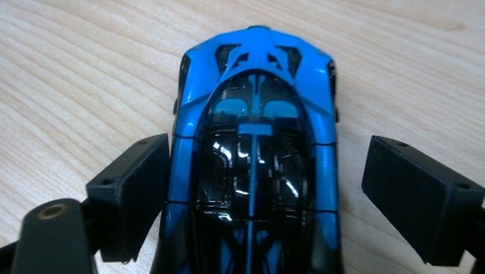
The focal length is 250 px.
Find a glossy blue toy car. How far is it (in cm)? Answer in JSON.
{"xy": [249, 217], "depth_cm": 7.1}
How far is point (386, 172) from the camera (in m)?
0.081
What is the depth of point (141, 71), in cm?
13.5
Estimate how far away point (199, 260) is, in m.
0.070
